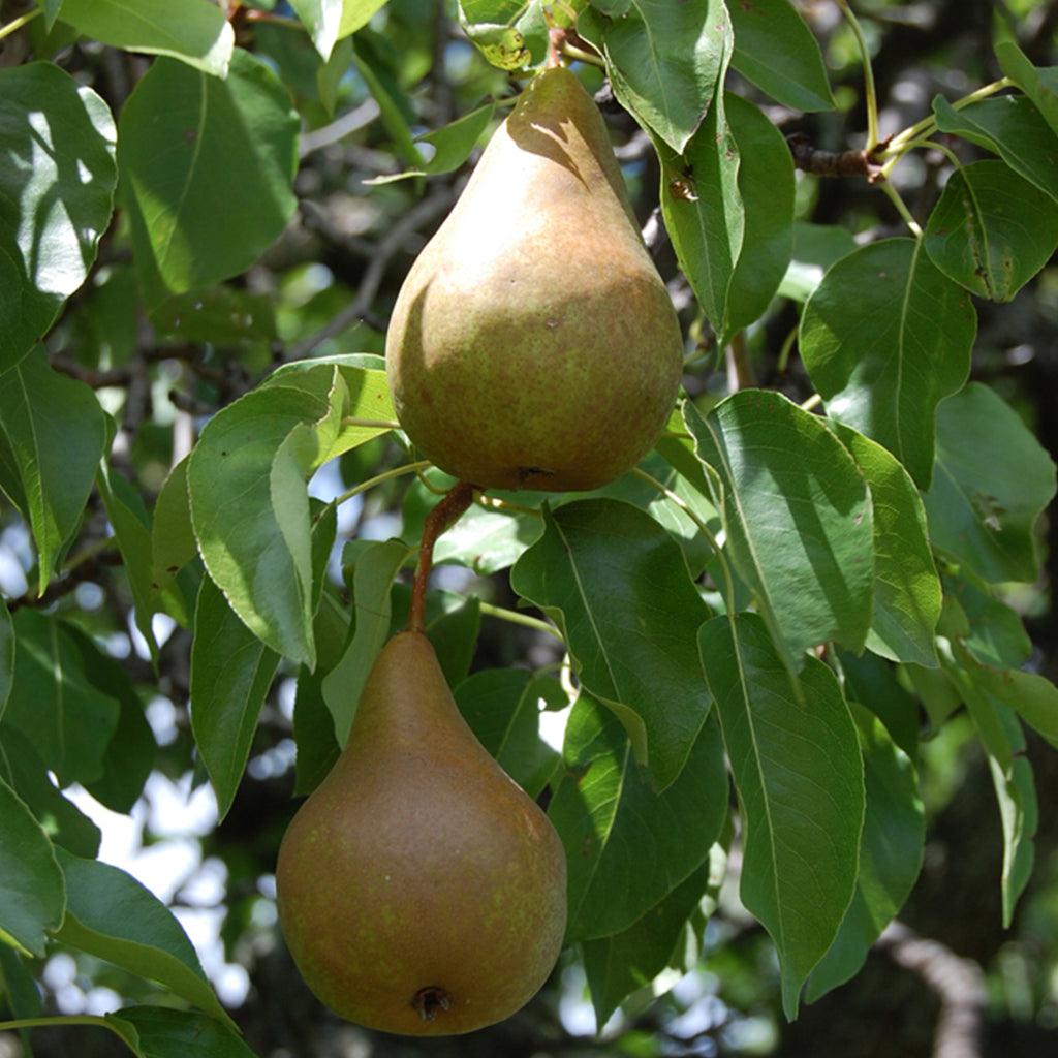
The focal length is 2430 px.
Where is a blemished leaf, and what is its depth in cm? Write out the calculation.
Pixel: (788, 790)
Edge pixels: (756, 616), (795, 1013)
Apparent span = √((795 - 756)² + (1013 - 616)²) = 399 px
Real span ≈ 9.3 cm
Depth = focal length × real span / apparent span = 2430 × 9.3 / 399 = 56.6 cm
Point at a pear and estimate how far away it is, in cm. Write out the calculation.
Pixel: (535, 311)
Edge pixels: (523, 486), (558, 67)
Apparent span = √((558 - 523)² + (486 - 67)²) = 420 px
Real span ≈ 9.5 cm
Depth = focal length × real span / apparent span = 2430 × 9.5 / 420 = 55.0 cm
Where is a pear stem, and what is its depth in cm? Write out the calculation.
Pixel: (428, 543)
Edge pixels: (407, 628), (460, 481)
Apparent span = √((460 - 407)² + (628 - 481)²) = 156 px
Real span ≈ 3.8 cm
Depth = focal length × real span / apparent span = 2430 × 3.8 / 156 = 59.2 cm
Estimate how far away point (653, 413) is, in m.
0.548
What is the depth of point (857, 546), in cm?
54.5
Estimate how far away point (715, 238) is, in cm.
56.9
